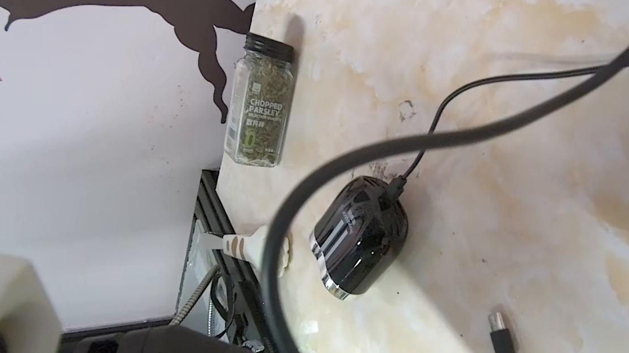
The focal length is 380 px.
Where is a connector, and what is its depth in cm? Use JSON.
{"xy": [501, 335], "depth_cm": 17.7}
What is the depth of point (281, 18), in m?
0.375
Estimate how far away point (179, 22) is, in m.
0.459
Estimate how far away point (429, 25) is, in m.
0.222
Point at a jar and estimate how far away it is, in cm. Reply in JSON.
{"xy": [264, 80], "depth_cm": 33.3}
